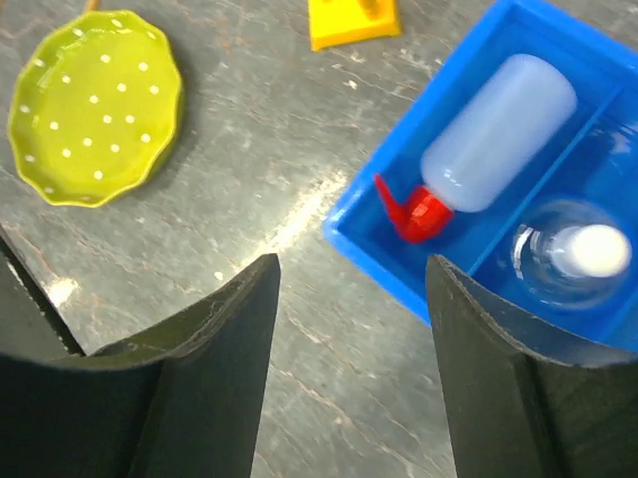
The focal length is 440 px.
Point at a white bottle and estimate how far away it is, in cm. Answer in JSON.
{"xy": [511, 118], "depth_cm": 28.8}
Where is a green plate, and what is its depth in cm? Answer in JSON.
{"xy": [93, 124], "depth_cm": 42.8}
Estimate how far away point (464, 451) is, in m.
0.103
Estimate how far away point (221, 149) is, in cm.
40.2
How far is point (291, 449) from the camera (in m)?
0.352
